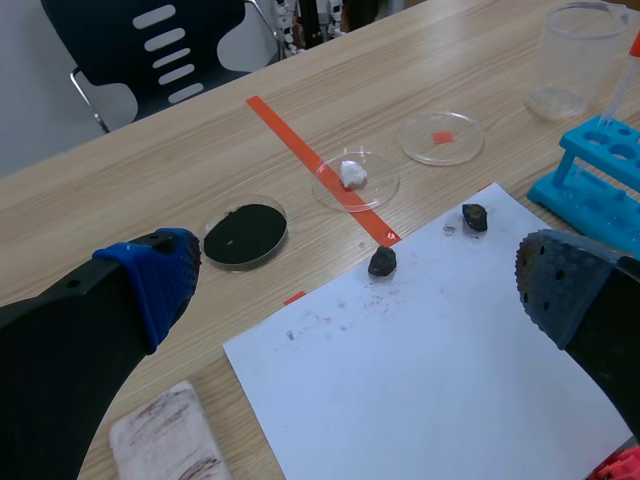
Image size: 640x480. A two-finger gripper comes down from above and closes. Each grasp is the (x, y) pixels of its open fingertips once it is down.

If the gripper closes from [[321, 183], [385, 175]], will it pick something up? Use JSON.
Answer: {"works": true}

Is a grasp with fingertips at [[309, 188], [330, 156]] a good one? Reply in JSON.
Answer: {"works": false, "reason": "misses"}

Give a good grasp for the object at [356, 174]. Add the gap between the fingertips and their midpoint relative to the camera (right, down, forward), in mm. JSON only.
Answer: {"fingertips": [[330, 179], [375, 174]], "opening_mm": 48, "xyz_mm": [32, -76, 422]}

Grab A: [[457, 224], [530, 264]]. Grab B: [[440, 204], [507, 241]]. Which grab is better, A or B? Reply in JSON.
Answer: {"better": "B", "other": "slips"}

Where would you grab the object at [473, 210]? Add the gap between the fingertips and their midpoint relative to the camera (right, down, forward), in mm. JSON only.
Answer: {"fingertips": [[465, 246], [480, 199]], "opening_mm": 61, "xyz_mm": [138, -23, 362]}

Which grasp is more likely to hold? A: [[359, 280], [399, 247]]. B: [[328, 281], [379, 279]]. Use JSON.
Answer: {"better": "A", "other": "finger_hits_object"}

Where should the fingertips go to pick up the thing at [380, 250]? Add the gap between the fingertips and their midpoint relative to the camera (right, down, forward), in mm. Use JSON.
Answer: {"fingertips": [[357, 264], [407, 264]], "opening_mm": 44, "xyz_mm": [51, 15, 346]}

